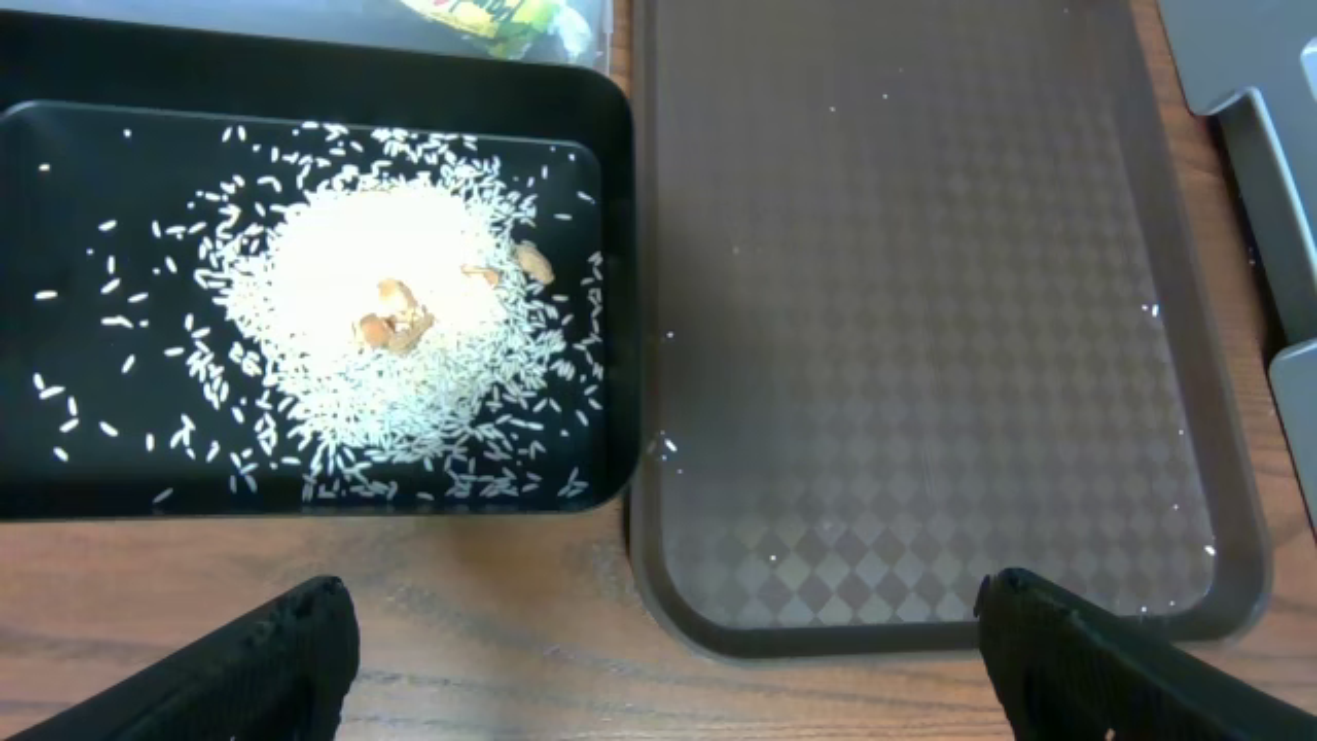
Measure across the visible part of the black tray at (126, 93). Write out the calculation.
Actual size ≈ 18.6 cm
Opposite edges: (319, 44), (319, 511)
Size in pixels = 511 - 44 = 467 px
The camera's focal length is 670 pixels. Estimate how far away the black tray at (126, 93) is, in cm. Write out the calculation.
Distance from the camera = focal length * actual size / size in pixels = 670 * 18.6 / 467 = 26.7 cm
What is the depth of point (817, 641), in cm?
27.3
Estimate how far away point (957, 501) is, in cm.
30.2
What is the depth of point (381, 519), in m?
0.26
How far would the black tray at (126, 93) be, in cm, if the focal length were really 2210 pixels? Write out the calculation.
Distance from the camera = focal length * actual size / size in pixels = 2210 * 18.6 / 467 = 88.0 cm
